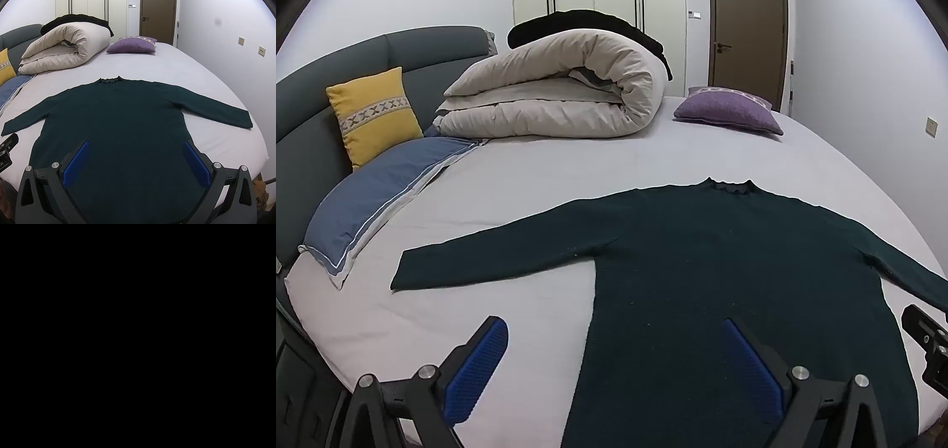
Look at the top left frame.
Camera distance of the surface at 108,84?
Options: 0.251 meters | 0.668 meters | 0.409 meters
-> 0.409 meters
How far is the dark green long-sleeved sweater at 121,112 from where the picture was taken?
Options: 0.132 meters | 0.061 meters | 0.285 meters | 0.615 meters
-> 0.285 meters
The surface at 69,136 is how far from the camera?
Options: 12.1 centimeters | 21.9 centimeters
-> 21.9 centimeters
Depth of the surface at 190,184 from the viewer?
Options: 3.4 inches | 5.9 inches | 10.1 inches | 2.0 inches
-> 5.9 inches
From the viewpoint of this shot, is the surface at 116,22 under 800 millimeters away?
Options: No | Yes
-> No
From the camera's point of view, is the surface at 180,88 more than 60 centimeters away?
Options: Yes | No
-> No
